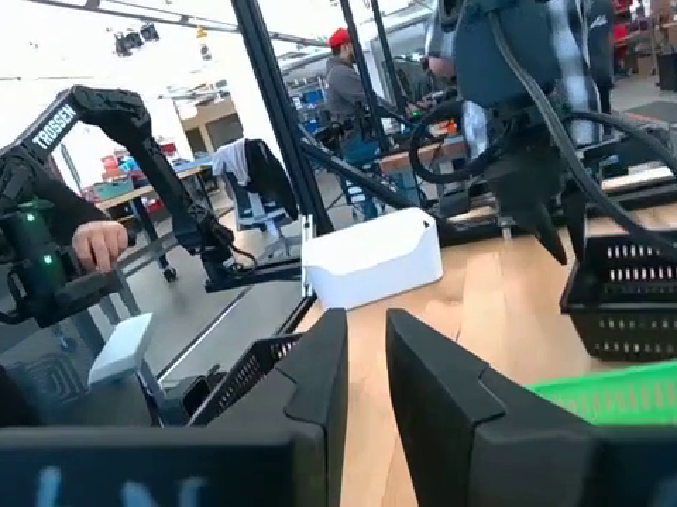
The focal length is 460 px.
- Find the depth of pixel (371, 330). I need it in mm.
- About 572 millimetres.
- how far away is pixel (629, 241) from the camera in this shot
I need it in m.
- About 0.455 metres from the camera.
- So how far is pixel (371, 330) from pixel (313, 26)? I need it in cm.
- Straight line: 413.5 centimetres.
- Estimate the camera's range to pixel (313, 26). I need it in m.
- Maybe 4.087 metres.
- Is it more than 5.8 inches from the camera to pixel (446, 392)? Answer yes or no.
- No.
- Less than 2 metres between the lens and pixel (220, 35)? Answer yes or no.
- No.
